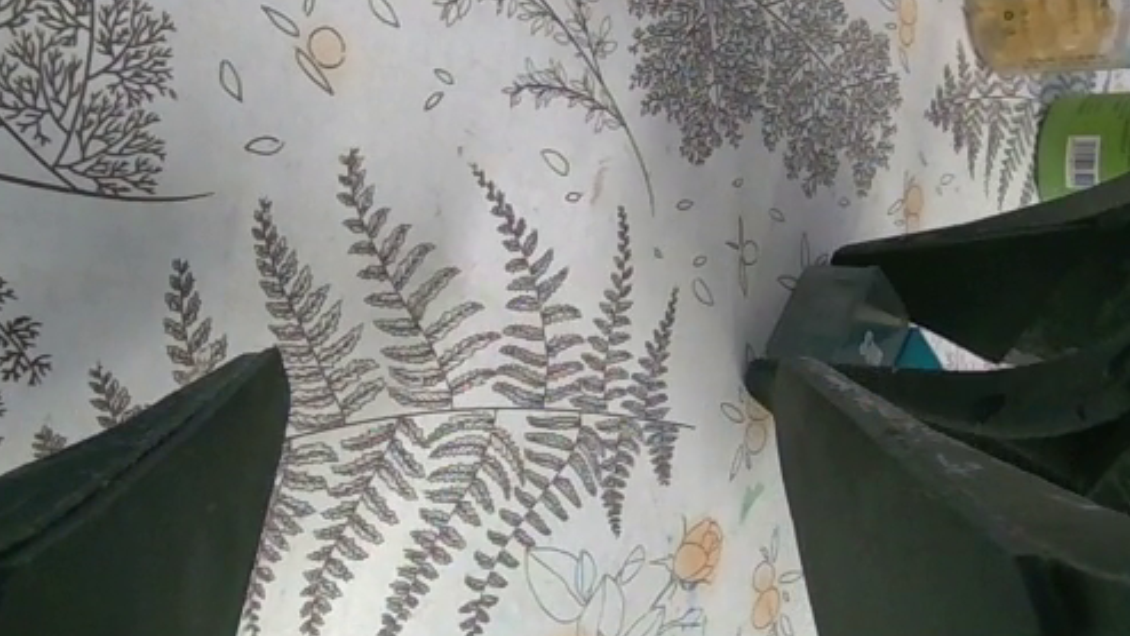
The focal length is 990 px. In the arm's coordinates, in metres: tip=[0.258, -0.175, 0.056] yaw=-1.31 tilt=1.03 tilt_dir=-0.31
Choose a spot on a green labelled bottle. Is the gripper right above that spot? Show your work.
Green labelled bottle: pixel (1110, 131)
Where the gripper would land: (358, 342)
Error right in the picture ≈ 0.295 m
Error up in the picture ≈ 0.050 m
Picture right, in the arm's axes = (cos(yaw), sin(yaw)) = (cos(-1.31), sin(-1.31)) = (0.258, -0.966)
Picture up, in the arm's axes = (-sin(yaw), cos(yaw)) = (0.966, 0.258)
Move = error right × picture right + error up × picture up = 0.295 × (0.258, -0.966) + 0.050 × (0.966, 0.258) = (0.124, -0.272) m
Target = tip + move = (0.258, -0.175) + (0.124, -0.272) = (0.382, -0.447) m
Length of the move = √(0.124² + (-0.272)²) = 0.299 m
Lined up (within 0.02 m)? 0.299 ≥ 0.02, so no
